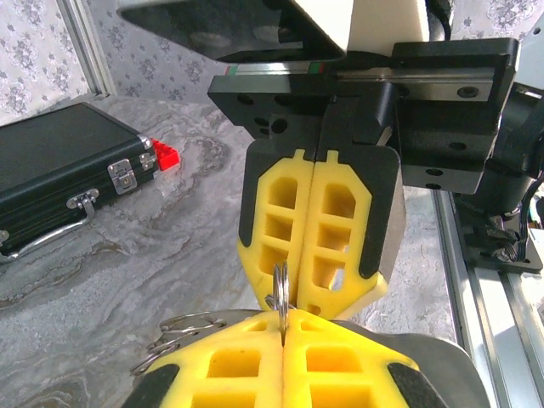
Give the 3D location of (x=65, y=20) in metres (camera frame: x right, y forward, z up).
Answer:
(-0.445, 0.694, 0.387)

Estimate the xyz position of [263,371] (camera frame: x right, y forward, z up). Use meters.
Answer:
(-0.002, 0.062, -0.031)

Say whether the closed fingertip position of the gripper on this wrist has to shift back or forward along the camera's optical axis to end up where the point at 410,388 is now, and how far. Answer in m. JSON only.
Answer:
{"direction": "back", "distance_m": 0.037}

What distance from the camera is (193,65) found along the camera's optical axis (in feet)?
2.37

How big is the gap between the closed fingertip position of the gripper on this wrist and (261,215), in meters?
0.04

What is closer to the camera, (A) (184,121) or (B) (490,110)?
(B) (490,110)

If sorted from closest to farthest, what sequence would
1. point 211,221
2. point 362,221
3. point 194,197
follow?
point 362,221 < point 211,221 < point 194,197

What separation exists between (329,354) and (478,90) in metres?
0.09

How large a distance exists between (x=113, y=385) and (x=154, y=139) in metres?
0.40

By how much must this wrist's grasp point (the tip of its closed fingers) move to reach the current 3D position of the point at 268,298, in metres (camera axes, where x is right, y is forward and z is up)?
(-0.004, 0.022, 0.003)

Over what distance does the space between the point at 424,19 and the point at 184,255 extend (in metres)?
0.31

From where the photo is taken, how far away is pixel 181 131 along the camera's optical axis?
1.890 feet

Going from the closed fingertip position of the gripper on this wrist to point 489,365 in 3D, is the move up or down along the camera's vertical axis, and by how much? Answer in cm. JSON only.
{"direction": "down", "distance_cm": 9.1}

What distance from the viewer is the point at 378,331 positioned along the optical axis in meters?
0.28

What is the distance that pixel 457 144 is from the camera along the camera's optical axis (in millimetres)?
118

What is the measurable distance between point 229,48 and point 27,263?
38.0 cm

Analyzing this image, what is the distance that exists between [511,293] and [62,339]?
0.41 m

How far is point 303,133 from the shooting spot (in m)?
0.11

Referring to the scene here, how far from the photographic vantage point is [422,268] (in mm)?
333

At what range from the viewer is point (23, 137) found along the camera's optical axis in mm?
427

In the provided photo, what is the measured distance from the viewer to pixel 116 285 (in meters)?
0.33

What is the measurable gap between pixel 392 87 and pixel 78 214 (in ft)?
1.28

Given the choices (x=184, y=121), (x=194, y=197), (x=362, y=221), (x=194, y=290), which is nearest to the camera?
(x=362, y=221)

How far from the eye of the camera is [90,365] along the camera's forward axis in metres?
0.26

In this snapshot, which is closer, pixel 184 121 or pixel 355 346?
pixel 355 346

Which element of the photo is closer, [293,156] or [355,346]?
[355,346]

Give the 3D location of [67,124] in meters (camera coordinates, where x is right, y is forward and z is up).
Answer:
(-0.287, 0.454, 0.110)
